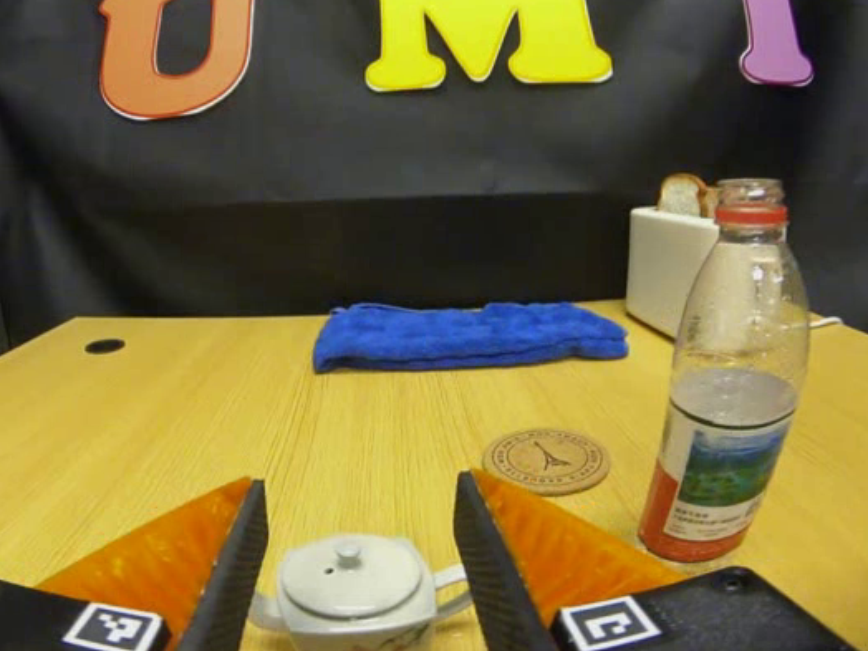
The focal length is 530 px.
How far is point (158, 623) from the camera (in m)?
0.062
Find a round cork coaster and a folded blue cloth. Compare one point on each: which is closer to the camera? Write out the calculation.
Round cork coaster: at (544, 459), depth ≈ 31.5 cm
Folded blue cloth: at (467, 335), depth ≈ 53.4 cm
Compare the depths: 31.5 < 53.4
Answer: round cork coaster
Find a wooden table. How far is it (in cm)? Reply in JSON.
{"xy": [105, 439], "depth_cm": 35.7}
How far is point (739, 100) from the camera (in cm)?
55.0
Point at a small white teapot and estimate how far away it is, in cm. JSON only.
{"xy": [356, 602], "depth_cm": 12.5}
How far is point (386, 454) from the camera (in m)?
0.346
